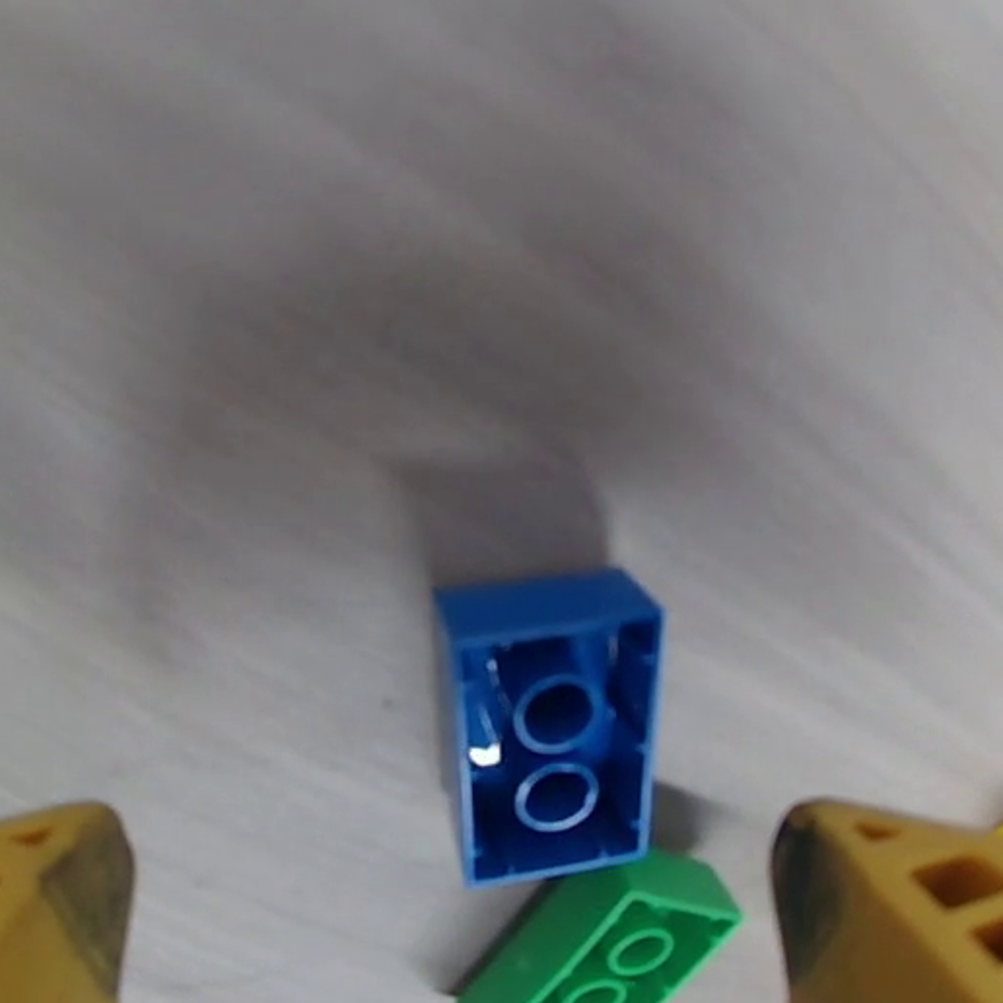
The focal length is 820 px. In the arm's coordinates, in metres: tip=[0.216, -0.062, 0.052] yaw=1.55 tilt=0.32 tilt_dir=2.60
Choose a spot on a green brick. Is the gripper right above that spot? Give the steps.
Green brick: pixel (611, 941)
Where the gripper would land: (405, 691)
Error right in the image ≈ 0.036 m
Error up in the image ≈ -0.050 m
Image right, in the arm's axes = (cos(yaw), sin(yaw)) = (cos(1.55), sin(1.55)) = (0.021, 1.000)
Image up, in the arm's axes = (-sin(yaw), cos(yaw)) = (-1.000, 0.021)
Move = error right * image right + error up * image up = 0.036 * (0.021, 1.000) + (-0.050) * (-1.000, 0.021) = (0.051, 0.035) m
Goal = tip + move = (0.216, -0.062) + (0.051, 0.035) = (0.267, -0.027) m
Length of the move = sqrt(0.051^2 + 0.035^2) = 0.062 m
Lined up (within 0.02 m)? 0.062 >= 0.02, so no
